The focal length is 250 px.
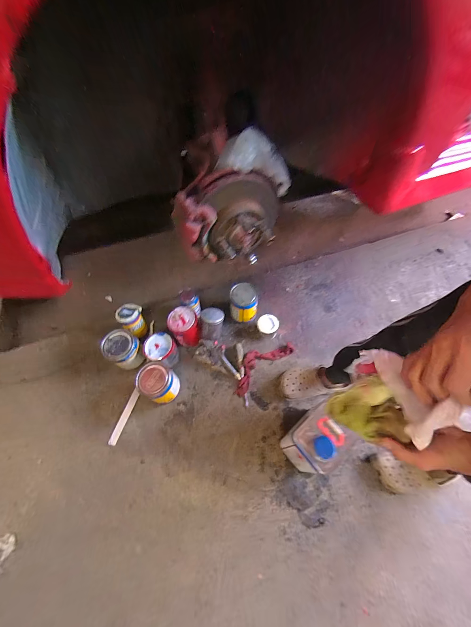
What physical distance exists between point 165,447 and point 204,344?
0.34 meters

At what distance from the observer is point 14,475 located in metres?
0.81

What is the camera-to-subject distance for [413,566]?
2.202 ft

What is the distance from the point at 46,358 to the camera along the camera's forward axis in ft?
3.22

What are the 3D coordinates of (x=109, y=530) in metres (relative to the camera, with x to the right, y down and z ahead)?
(-0.340, 0.586, 0.728)

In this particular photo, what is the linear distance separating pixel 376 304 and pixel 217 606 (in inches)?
43.71

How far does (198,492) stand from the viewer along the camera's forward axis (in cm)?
76.5

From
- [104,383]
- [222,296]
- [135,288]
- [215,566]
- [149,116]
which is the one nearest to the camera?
[149,116]

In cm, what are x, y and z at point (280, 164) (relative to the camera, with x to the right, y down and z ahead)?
(9.9, -32.6, 53.0)

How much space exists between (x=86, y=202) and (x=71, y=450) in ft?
2.48

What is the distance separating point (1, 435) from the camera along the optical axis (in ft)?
2.83

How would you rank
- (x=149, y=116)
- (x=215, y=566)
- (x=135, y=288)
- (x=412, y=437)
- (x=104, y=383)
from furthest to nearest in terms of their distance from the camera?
(x=135, y=288) → (x=104, y=383) → (x=215, y=566) → (x=149, y=116) → (x=412, y=437)

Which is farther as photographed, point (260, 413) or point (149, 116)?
point (260, 413)

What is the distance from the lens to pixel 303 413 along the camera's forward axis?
85.5cm

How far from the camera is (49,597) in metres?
0.67

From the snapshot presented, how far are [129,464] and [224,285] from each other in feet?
2.50

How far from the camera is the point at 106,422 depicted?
875 mm

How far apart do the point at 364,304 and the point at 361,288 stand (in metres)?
0.09

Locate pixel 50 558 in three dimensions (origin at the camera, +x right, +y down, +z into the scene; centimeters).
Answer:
(-48.0, 63.7, 71.0)

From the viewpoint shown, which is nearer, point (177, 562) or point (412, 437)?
point (412, 437)

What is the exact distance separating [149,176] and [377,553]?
1.16 meters

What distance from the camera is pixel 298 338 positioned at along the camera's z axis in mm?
996

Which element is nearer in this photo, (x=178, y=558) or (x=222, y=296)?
(x=178, y=558)
